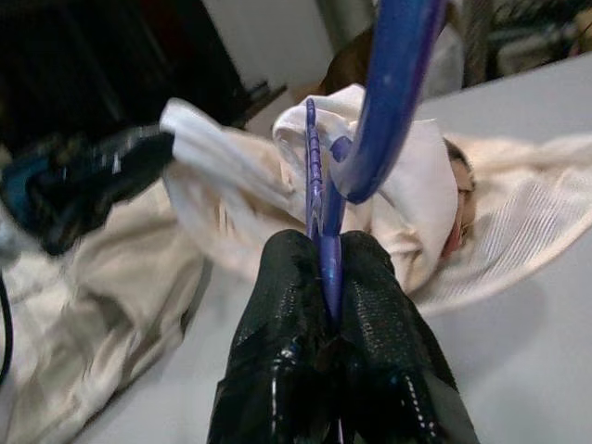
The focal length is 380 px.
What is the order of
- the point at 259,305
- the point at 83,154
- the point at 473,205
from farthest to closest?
1. the point at 473,205
2. the point at 83,154
3. the point at 259,305

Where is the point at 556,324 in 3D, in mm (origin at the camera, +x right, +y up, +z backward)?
(148, -59, -213)

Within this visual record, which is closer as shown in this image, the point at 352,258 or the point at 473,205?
the point at 352,258

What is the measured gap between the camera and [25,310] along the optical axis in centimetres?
40.4

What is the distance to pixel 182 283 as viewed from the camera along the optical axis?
39.0cm

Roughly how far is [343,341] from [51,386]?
0.364m

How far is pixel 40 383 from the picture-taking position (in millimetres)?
331

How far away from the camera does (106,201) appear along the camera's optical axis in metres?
0.222

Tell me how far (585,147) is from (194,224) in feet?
1.074

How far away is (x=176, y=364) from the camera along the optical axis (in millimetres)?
330

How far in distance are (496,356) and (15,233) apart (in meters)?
0.287

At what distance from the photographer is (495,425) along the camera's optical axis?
18.2cm

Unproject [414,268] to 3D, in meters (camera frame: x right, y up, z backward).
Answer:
(0.077, -0.030, -0.243)

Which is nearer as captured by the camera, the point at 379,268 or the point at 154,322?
the point at 379,268

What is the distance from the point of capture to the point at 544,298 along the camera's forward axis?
22.9 centimetres

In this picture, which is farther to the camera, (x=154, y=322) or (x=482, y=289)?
(x=154, y=322)

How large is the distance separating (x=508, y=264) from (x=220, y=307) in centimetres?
25.8

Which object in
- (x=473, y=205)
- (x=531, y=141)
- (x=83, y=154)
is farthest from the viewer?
(x=531, y=141)

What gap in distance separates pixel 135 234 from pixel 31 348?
5.88 inches

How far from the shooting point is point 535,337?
0.211 metres

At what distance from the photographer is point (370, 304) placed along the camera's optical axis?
0.065 m

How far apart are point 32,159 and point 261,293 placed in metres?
0.206

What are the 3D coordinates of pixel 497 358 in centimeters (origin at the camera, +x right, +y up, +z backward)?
(11.4, -7.7, -21.1)
